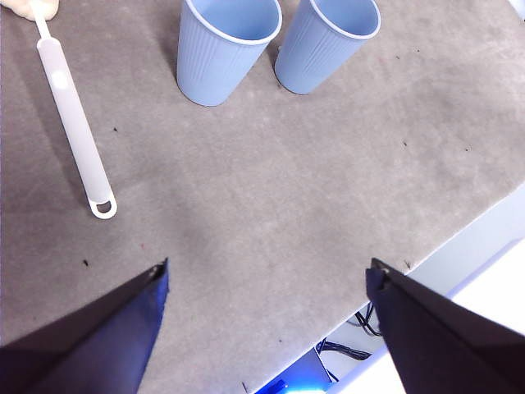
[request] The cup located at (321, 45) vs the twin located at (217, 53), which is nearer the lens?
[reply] The twin
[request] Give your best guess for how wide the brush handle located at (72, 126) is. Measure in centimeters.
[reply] 1.8 cm
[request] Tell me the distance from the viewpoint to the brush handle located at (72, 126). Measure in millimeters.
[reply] 306 mm
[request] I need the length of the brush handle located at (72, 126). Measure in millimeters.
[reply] 165 mm
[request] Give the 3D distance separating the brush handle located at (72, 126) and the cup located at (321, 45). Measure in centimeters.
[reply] 23.3 cm
